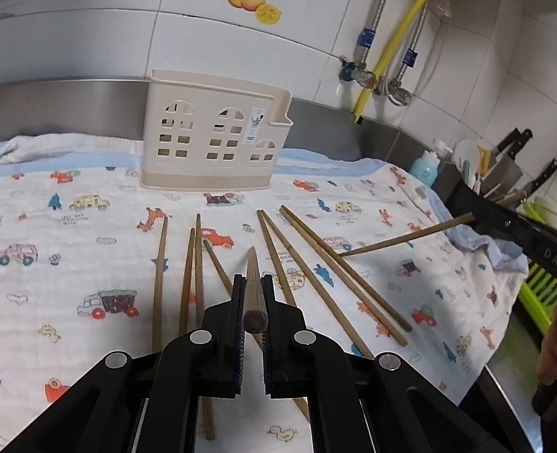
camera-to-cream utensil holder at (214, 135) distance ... 12 inches
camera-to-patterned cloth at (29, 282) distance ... 6 inches
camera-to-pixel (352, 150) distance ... 25 inches
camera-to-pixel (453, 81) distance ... 20 inches
